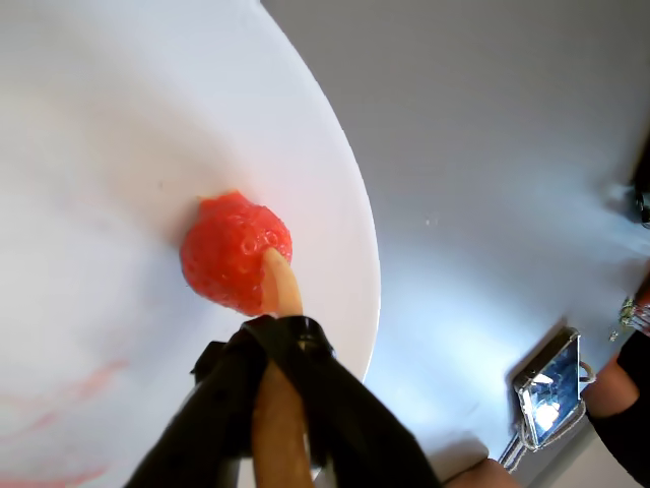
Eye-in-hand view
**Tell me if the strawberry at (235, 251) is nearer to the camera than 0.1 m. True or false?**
False

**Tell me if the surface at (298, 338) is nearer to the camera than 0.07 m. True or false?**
False

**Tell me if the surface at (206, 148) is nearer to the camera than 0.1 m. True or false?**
False

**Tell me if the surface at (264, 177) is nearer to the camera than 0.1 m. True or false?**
False

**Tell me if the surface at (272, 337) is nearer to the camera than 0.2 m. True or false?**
True

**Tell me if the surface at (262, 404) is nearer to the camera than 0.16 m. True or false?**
True

